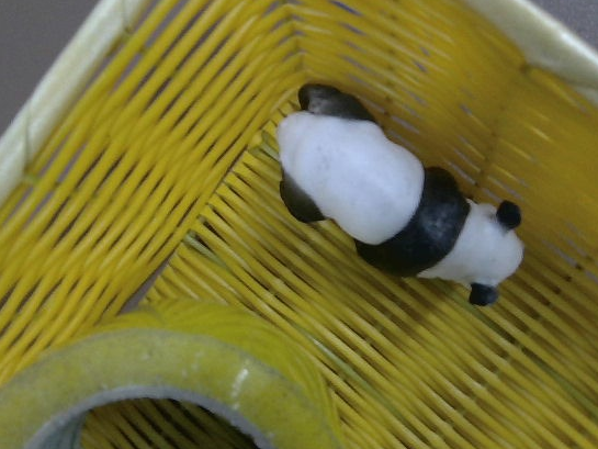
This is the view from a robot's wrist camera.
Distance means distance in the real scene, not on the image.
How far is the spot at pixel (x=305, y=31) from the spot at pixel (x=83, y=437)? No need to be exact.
They're about 17 centimeters apart.
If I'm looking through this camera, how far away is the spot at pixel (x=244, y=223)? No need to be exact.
18 centimeters or so.
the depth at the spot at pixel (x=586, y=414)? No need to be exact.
Looks like 17 centimeters.
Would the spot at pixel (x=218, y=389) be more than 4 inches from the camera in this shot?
Yes
